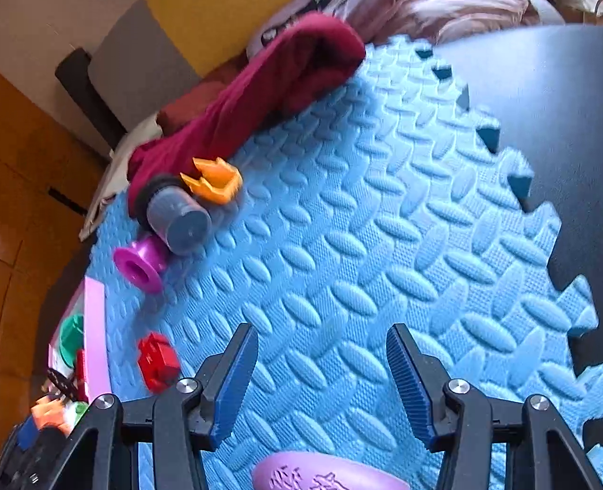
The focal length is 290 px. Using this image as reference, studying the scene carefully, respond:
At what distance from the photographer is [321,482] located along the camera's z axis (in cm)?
8.9

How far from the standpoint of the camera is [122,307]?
273 mm

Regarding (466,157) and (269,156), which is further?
(269,156)

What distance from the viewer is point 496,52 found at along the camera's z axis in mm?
192

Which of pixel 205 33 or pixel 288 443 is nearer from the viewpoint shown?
pixel 288 443

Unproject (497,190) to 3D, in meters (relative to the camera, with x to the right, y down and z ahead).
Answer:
(0.110, -0.032, 0.135)

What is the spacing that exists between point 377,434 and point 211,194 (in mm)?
206

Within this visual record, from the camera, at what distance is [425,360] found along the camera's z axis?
87 millimetres

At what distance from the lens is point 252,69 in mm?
234

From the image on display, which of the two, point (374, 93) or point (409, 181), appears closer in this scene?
point (409, 181)

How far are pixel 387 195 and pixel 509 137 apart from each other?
9.7cm

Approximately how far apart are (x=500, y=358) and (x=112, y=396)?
0.152m

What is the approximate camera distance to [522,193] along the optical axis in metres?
0.128

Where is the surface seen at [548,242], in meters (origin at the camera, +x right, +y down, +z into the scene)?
(0.125, -0.002, 0.109)

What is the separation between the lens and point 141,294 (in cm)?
26.0

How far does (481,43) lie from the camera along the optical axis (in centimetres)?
20.9

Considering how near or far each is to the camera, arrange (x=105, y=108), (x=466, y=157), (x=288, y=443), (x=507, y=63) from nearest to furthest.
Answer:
(x=288, y=443) < (x=466, y=157) < (x=507, y=63) < (x=105, y=108)

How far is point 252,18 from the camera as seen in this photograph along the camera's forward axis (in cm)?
61.4

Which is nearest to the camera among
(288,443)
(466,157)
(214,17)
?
(288,443)

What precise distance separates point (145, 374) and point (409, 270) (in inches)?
7.89

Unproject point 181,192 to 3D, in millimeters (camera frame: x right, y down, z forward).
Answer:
(-101, -44, 227)

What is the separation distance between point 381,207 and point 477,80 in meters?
0.156

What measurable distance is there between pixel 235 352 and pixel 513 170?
0.571 ft
